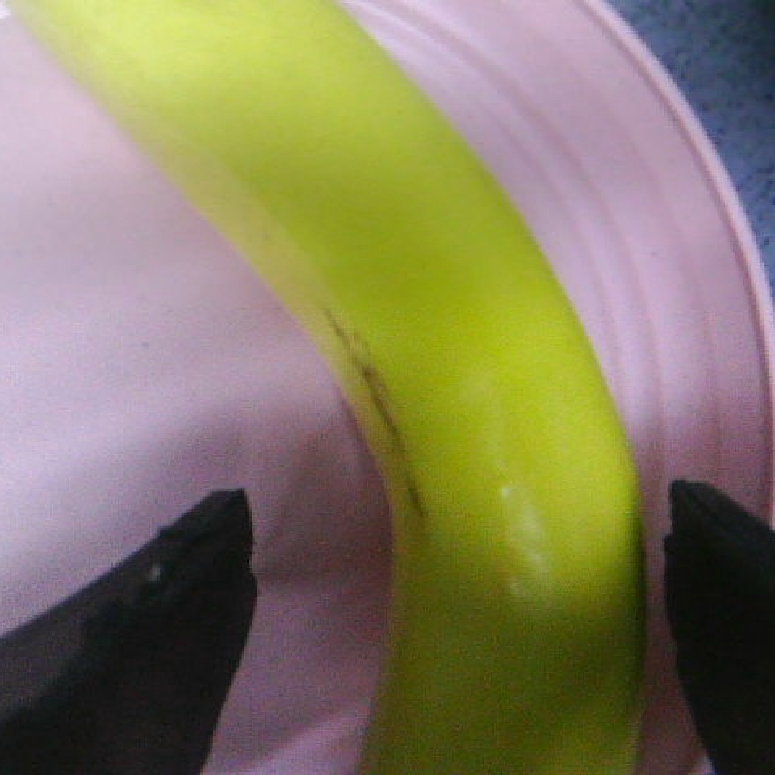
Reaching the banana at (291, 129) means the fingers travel 0.8 inches left, 2.5 inches up and 0.2 inches forward.
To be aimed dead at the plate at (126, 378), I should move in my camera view up.
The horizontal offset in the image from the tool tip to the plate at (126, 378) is 2.2 inches left.
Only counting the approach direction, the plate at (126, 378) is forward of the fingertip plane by 1.1 inches.
